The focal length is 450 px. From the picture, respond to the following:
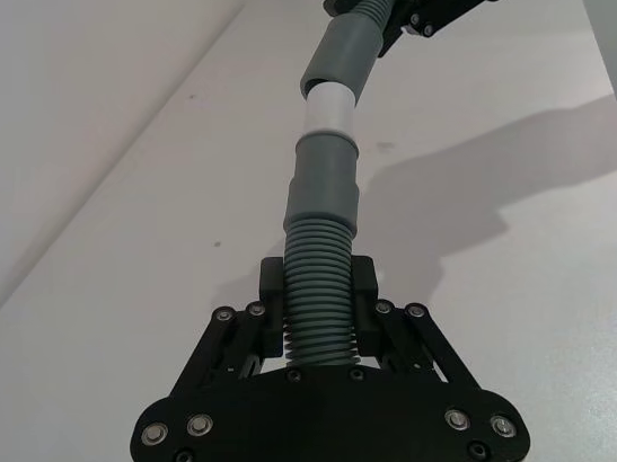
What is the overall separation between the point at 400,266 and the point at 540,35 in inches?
13.98

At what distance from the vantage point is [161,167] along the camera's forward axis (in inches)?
17.12

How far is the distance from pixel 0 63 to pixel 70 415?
269mm

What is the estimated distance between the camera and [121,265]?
1.122ft

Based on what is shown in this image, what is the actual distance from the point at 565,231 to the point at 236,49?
477mm

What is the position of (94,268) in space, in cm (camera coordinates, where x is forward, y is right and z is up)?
(34.2, -16.7, -2.9)

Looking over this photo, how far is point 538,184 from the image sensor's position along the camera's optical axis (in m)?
0.333

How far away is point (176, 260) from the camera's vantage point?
339mm

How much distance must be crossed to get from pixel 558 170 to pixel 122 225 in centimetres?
35.6

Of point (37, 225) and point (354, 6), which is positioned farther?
point (37, 225)

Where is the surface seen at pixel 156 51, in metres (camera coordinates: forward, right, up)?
(0.520, -0.182, 0.215)

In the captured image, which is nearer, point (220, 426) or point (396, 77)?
point (220, 426)

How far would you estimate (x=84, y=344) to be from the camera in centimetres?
29.0

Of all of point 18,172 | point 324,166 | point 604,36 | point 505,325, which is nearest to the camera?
point 324,166

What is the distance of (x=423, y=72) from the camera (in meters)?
0.472

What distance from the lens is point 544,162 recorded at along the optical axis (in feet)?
1.142

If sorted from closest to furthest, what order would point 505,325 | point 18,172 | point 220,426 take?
1. point 220,426
2. point 505,325
3. point 18,172

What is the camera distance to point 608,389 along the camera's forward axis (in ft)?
0.742

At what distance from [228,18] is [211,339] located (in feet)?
2.181

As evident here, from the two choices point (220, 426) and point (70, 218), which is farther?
point (70, 218)

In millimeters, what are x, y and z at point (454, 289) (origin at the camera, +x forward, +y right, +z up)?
(284, 92, -37)

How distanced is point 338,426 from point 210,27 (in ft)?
2.117

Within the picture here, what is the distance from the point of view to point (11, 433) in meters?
0.257
